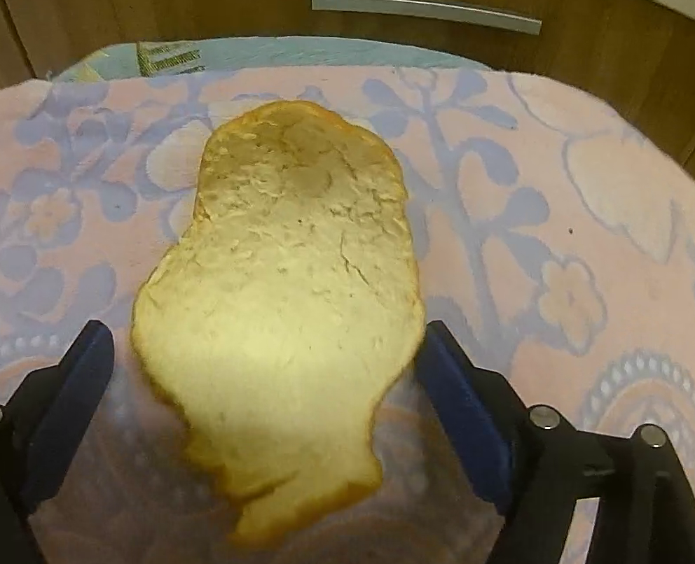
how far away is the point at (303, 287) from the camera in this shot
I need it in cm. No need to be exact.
approx. 11 centimetres
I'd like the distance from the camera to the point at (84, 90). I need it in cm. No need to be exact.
approx. 16 centimetres
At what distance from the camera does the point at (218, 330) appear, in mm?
approx. 104 millimetres
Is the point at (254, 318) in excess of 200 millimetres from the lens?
no
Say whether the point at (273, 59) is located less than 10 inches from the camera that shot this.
yes
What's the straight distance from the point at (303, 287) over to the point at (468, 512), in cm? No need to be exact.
approx. 8 centimetres
